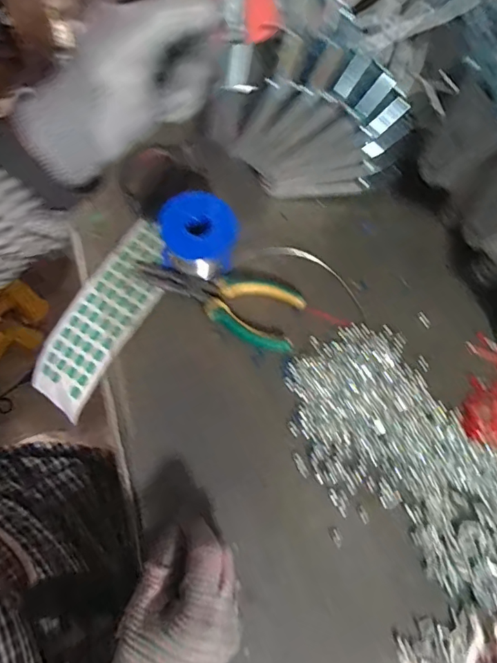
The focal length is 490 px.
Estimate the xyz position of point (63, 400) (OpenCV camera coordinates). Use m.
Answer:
(-0.168, 0.062, 0.438)

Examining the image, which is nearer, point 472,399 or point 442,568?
point 442,568

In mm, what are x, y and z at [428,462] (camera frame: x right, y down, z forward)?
(154, 111, 429)

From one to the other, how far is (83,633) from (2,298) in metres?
0.98

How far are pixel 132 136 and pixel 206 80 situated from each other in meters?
0.06

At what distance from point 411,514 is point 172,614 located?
21.2 centimetres

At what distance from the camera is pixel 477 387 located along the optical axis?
0.46 meters

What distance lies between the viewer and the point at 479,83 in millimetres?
361

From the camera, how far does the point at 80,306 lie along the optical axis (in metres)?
0.45

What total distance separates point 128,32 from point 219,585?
337 millimetres

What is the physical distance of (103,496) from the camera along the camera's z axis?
0.54m

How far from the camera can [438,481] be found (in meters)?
0.42

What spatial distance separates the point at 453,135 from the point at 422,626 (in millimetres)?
388

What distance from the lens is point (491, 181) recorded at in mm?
383

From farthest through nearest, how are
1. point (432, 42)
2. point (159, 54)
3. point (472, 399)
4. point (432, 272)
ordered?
point (432, 272) → point (472, 399) → point (432, 42) → point (159, 54)

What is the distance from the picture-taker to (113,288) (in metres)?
0.45

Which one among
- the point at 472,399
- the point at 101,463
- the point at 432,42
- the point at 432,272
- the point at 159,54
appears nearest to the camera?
the point at 159,54

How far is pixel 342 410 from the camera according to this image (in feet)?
1.42

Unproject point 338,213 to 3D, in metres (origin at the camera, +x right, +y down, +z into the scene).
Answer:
(0.093, -0.123, 0.502)

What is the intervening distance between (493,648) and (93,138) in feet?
1.51

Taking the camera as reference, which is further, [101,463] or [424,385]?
[101,463]

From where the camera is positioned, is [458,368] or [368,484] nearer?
[368,484]

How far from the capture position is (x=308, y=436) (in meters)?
0.43
